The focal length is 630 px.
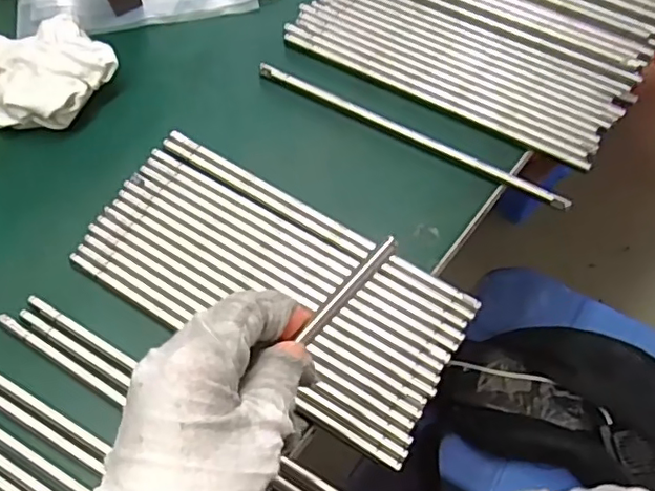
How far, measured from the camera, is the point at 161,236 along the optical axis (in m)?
0.413

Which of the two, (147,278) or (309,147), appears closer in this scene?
(147,278)

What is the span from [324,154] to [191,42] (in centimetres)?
15.4

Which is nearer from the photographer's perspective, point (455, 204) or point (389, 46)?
point (455, 204)

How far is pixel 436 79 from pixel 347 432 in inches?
10.61

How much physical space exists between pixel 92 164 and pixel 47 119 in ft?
0.140

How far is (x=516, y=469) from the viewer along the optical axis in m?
0.634

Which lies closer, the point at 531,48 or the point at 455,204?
the point at 455,204

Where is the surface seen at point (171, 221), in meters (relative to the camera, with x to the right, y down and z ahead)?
(-0.106, -0.015, 0.420)

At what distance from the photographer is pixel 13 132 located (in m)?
0.460

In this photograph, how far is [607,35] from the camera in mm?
488

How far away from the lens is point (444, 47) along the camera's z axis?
0.495 meters

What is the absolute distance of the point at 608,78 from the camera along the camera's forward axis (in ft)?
1.568

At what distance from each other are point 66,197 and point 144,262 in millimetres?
82

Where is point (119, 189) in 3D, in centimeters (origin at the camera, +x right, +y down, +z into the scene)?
(-14.5, -3.8, 43.2)

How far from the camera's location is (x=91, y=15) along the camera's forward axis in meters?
0.517

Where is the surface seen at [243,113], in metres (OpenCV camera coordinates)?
(-0.064, -0.096, 0.473)

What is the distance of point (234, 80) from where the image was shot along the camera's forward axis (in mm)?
487

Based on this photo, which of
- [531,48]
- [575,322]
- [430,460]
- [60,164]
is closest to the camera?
[60,164]

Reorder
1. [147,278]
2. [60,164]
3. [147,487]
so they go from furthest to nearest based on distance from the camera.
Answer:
[60,164]
[147,278]
[147,487]

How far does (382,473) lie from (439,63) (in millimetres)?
616

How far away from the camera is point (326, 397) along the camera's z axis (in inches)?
14.04
